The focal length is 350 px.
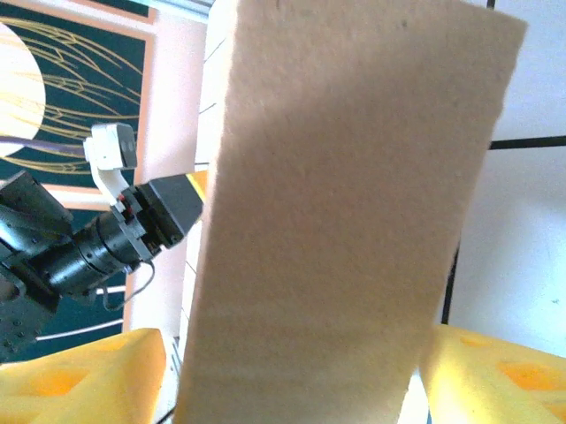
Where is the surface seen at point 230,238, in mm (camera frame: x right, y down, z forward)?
(-10, 4, 70)

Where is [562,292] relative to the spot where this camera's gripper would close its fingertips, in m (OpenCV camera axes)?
(0.100, -0.006, 0.033)

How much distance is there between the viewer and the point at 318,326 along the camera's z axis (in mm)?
78

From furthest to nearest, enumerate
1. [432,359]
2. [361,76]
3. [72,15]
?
[72,15] → [432,359] → [361,76]

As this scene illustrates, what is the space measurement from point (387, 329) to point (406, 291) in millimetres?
11

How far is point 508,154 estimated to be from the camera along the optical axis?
146mm

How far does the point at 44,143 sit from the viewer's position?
557 millimetres

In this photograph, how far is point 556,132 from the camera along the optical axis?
131 millimetres

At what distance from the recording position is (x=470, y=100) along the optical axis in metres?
0.07

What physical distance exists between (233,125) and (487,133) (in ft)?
0.17

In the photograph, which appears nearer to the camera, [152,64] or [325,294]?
[325,294]

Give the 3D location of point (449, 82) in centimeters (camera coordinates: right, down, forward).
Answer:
(3.2, -2.6, 6.7)

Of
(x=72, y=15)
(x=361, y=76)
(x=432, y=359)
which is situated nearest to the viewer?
(x=361, y=76)

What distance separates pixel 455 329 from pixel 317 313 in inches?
1.39

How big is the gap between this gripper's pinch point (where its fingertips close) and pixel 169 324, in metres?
0.75

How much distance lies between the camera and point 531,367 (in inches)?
2.73

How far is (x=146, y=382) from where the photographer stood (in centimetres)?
8.4

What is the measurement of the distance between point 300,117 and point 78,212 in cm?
73.4

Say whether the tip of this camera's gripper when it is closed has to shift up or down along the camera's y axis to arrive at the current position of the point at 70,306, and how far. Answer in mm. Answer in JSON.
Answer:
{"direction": "down", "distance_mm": 147}

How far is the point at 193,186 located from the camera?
1.047 feet

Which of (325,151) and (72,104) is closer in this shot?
(325,151)

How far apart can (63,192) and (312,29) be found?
2.424 feet

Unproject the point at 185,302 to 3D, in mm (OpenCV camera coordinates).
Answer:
(-201, 179, 718)

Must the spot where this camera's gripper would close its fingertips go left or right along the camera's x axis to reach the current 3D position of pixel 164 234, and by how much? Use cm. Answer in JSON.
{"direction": "left", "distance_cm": 11.4}

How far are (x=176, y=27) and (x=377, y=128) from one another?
0.79 metres

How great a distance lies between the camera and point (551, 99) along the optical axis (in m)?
0.13

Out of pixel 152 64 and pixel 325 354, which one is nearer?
pixel 325 354
